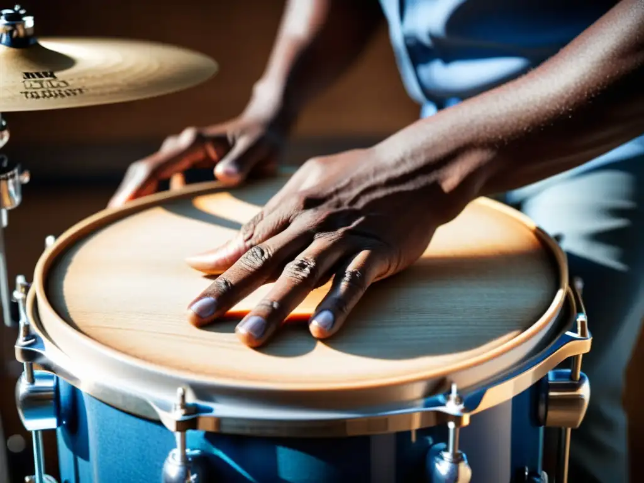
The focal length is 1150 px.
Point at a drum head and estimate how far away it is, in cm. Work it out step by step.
Position in the image: (378, 339)
Edges: (34, 285), (560, 307)
Size in the image = √((560 - 34)² + (307 - 285)²) = 526 px
Actual size ≈ 33.3 cm
Depth = focal length · actual size / size in the image = 1150 · 33.3 / 526 = 72.8 cm
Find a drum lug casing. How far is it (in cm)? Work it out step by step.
Position in the image: (38, 401)
Edges: (34, 370), (41, 430)
Size in the image = √((41 - 34)² + (430 - 370)²) = 60 px
Actual size ≈ 3.7 cm
Depth = focal length · actual size / size in the image = 1150 · 3.7 / 60 = 70.9 cm
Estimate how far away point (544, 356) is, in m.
0.684
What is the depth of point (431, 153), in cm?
77.2
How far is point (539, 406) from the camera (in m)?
0.711
